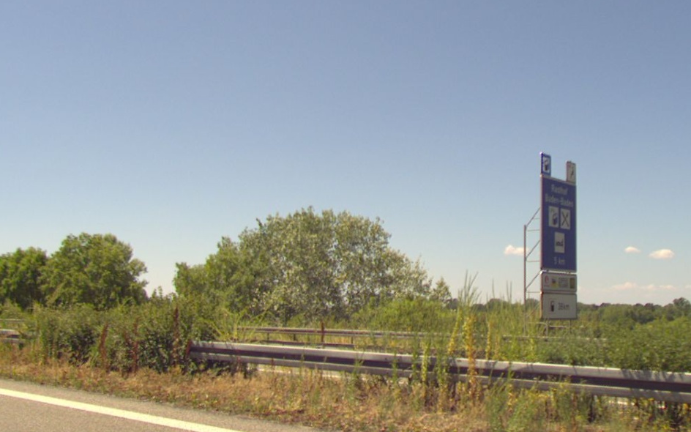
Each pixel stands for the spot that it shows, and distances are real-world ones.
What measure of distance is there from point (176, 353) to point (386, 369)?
14.6 feet

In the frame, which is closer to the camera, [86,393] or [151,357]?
[86,393]

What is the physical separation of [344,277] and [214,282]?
32.7ft

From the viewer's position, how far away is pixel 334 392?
10.7 meters

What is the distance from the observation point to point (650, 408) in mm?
7900

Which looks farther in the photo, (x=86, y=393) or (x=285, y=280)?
(x=285, y=280)

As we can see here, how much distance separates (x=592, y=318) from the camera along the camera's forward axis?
3128 centimetres

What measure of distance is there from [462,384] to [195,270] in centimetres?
4724

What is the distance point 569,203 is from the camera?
30875mm

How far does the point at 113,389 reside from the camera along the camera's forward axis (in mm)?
11685

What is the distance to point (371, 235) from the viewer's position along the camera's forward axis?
5126cm

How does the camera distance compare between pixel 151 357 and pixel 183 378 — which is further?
pixel 151 357

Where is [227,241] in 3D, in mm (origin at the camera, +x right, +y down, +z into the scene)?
(-10012, 2196, 62116)

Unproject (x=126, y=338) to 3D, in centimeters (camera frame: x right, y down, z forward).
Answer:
(-393, 214, 1304)

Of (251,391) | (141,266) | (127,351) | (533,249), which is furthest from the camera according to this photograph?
(141,266)

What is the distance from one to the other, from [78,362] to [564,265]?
2106cm

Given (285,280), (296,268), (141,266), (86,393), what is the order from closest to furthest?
(86,393) → (296,268) → (285,280) → (141,266)

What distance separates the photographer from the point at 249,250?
183 feet

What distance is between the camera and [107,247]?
246 feet

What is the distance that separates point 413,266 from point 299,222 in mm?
9266

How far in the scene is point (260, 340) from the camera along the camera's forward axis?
12344 millimetres

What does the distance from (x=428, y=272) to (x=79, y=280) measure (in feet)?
103

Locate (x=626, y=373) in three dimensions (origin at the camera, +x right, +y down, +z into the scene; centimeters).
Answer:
(290, 158, 737)
